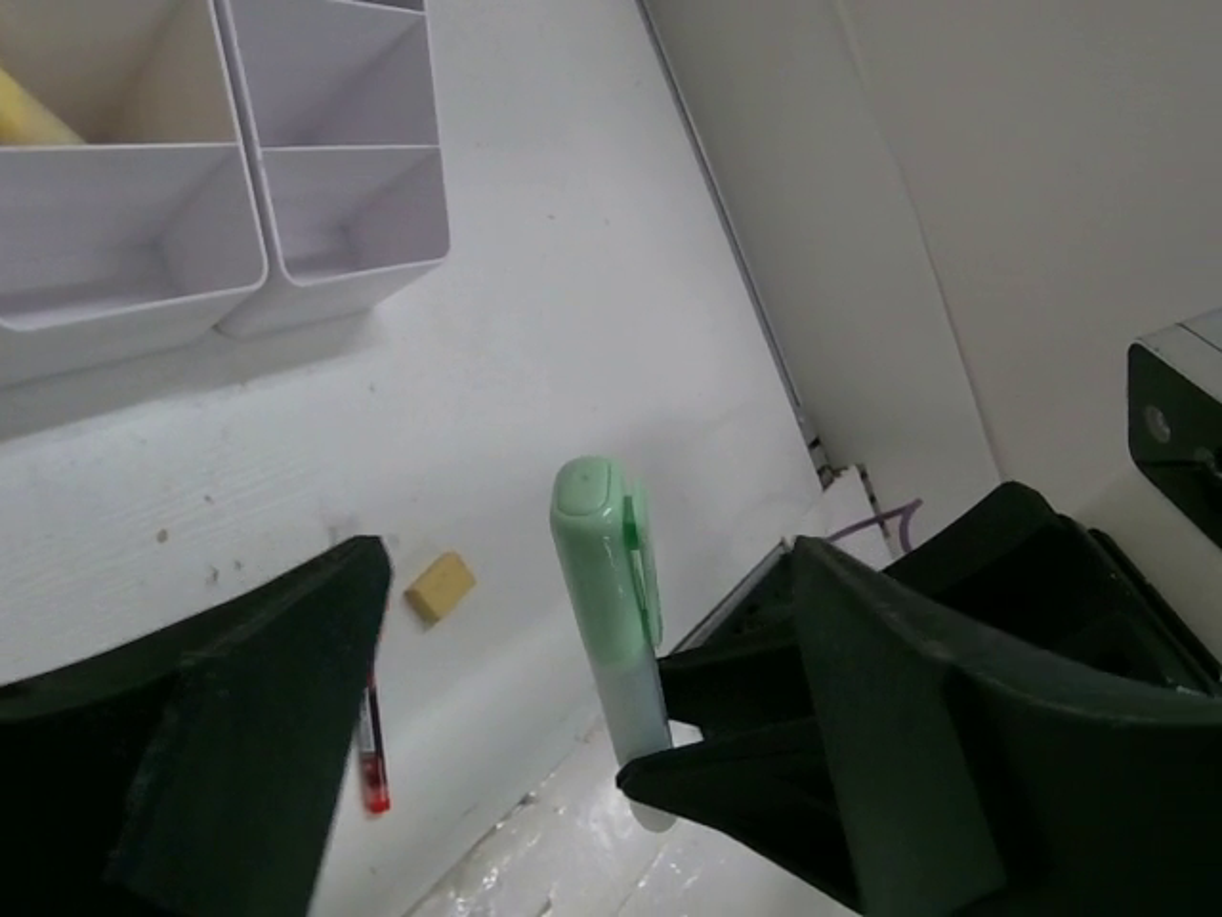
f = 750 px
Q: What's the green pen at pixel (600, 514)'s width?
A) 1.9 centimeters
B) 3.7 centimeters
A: A
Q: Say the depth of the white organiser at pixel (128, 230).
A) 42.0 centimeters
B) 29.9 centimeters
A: B
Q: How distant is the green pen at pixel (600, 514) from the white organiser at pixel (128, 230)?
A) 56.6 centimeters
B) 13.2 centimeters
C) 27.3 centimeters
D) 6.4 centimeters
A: C
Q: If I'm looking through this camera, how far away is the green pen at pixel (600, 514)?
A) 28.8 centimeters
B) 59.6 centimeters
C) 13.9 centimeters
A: C
